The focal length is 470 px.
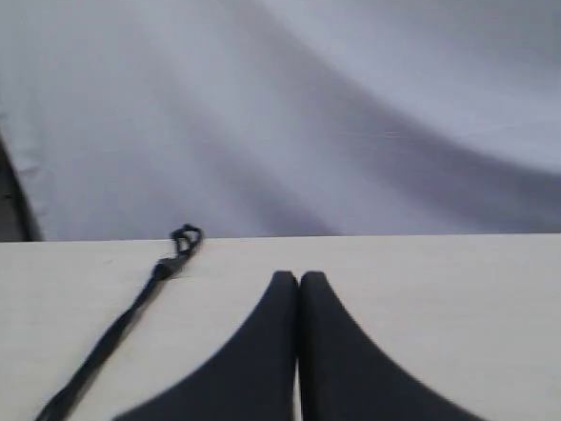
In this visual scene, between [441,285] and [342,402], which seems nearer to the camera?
[342,402]

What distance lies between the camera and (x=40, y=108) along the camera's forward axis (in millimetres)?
905

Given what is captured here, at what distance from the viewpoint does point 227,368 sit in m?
0.074

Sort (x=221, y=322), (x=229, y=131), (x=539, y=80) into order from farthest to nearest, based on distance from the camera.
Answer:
(x=229, y=131) → (x=539, y=80) → (x=221, y=322)

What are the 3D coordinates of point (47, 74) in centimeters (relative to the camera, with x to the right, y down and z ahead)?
(-43.6, -25.4, 87.7)

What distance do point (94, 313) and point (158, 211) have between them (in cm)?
39.1

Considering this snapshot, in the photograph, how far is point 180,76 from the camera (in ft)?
2.691

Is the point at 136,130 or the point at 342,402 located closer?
the point at 342,402

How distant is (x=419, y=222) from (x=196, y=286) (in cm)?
43.5

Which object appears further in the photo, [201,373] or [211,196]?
[211,196]

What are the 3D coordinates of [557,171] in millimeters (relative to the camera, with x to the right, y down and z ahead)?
(443, -62, 751)

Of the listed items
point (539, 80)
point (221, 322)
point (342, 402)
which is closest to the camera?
point (342, 402)

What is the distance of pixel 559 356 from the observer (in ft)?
1.346

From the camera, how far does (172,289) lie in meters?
0.598

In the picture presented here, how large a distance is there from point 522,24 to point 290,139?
1.298 feet

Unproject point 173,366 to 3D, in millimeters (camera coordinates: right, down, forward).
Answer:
(-103, 150, 464)

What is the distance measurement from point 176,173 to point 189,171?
0.084 ft

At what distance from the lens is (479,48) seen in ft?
2.335

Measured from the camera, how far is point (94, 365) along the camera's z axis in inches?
18.33

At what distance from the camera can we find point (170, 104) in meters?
0.840

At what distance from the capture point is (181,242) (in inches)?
28.20

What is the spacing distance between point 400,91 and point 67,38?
594mm

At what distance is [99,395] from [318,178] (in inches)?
20.35
